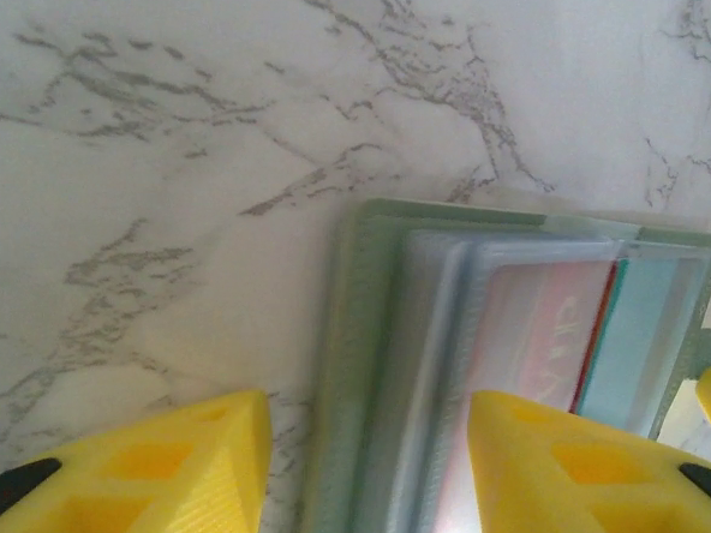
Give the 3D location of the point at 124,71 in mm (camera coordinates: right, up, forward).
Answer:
(-32, 27, 65)

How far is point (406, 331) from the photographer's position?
0.10 metres

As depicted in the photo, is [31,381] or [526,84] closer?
[31,381]

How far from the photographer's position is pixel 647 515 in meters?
0.06

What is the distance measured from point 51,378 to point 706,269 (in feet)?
0.65

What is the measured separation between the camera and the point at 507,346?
0.12 meters

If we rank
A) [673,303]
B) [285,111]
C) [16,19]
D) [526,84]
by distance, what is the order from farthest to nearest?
[673,303] > [526,84] > [285,111] > [16,19]

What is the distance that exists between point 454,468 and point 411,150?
77 mm

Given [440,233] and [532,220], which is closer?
[440,233]

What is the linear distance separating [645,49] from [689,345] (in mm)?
117

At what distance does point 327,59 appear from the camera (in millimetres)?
79

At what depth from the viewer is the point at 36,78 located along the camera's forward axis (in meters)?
0.06

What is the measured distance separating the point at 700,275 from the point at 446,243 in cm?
12.9

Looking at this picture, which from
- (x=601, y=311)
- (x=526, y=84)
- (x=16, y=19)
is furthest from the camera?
(x=601, y=311)

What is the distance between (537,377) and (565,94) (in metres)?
0.07

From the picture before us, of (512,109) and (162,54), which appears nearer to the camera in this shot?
(162,54)

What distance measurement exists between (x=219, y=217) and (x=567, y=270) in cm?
9.0

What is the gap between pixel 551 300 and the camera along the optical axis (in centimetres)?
12.1

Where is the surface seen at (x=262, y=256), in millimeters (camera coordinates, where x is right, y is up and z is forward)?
(-16, 2, 83)

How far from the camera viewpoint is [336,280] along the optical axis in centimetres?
9.3

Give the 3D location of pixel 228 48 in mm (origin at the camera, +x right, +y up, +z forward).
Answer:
(-19, 33, 71)

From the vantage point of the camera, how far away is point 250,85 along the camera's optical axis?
2.91 inches

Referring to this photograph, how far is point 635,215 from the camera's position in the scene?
0.14 meters
